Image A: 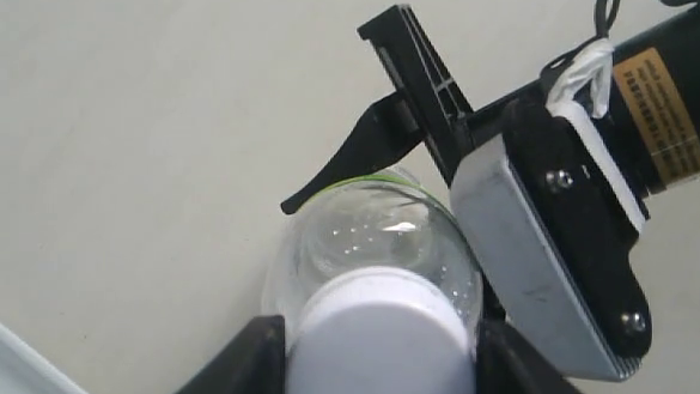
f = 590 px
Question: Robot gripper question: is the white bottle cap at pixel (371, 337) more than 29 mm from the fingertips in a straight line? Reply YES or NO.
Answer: NO

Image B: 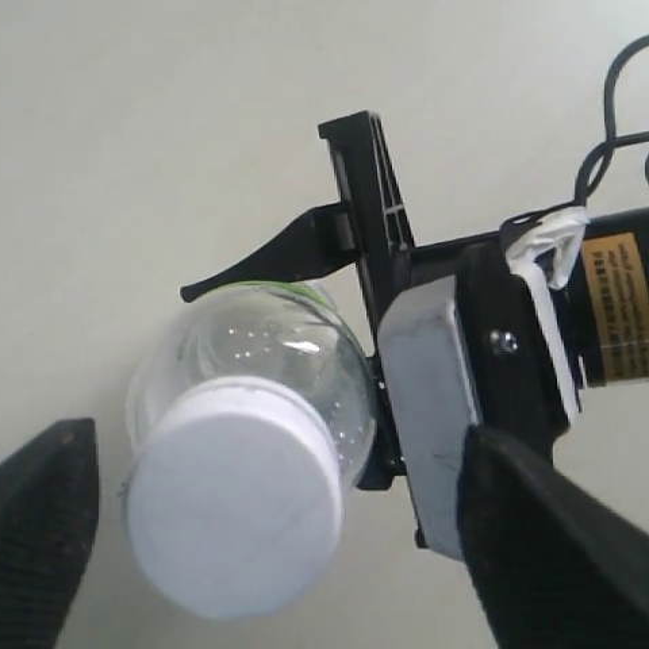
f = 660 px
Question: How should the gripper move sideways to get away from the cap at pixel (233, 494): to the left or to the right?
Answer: right

